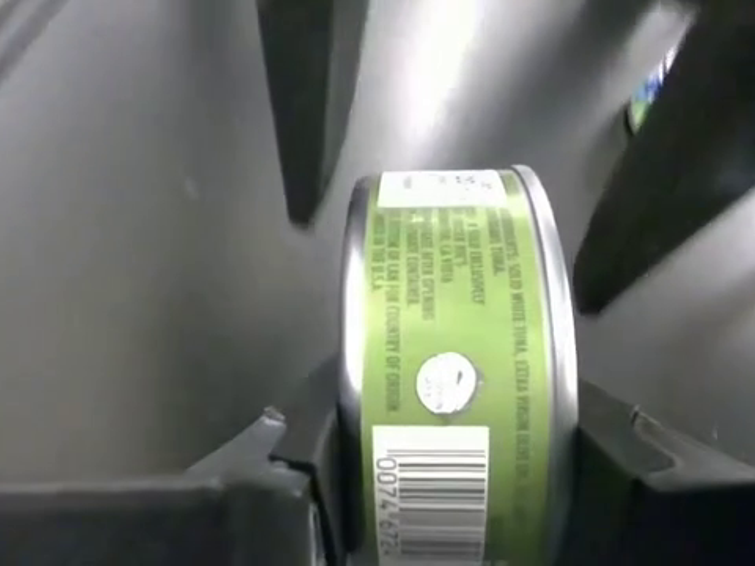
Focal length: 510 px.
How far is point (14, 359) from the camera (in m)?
0.15
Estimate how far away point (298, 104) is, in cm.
7.6
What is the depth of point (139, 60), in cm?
21.9
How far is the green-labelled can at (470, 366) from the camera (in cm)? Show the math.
Real size ≈ 3.3 cm
Endpoints: (342, 366), (574, 366)
Size in the image = 574 - 342 = 232 px
Depth = focal length * real size / size in the image = 510 * 3.3 / 232 = 7.3 cm
